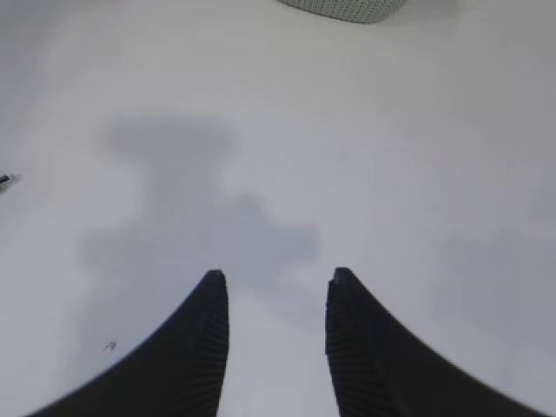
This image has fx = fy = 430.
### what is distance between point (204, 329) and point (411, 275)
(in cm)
Approximately 26.0 centimeters.

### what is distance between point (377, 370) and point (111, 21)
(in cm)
Approximately 36.9 centimeters.

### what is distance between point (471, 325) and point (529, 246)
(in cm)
Approximately 8.1 centimeters.

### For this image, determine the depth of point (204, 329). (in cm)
8.7 centimeters from the camera.

